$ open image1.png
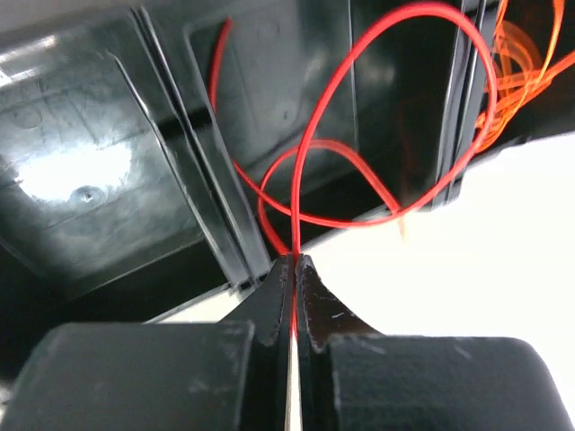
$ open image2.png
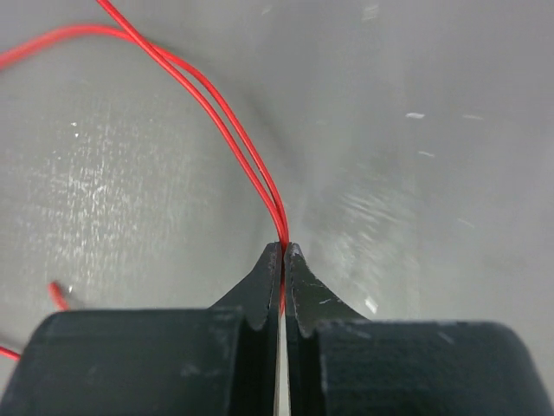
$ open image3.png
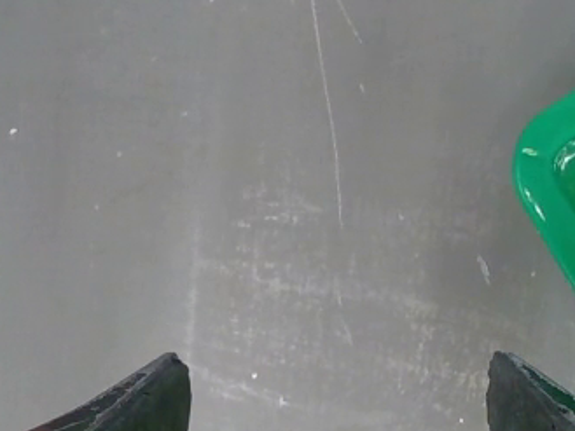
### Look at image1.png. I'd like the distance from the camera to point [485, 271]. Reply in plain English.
Estimated at 0.458 meters.

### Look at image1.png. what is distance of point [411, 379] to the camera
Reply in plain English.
About 0.031 meters.

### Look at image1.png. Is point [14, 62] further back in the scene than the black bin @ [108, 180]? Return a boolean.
false

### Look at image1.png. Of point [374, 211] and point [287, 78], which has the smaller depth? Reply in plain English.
Point [287, 78] sits closer.

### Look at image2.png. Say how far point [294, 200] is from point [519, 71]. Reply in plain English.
I get 0.132 meters.

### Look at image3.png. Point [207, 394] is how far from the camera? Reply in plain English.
The depth is 0.310 meters.

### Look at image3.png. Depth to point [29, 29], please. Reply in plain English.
0.343 meters or so.

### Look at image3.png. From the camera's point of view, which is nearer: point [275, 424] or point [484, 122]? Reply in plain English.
Point [484, 122] is closest.

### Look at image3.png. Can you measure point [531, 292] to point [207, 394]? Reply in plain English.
Straight line: 0.152 meters.

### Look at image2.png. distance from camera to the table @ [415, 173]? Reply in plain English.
0.180 meters.

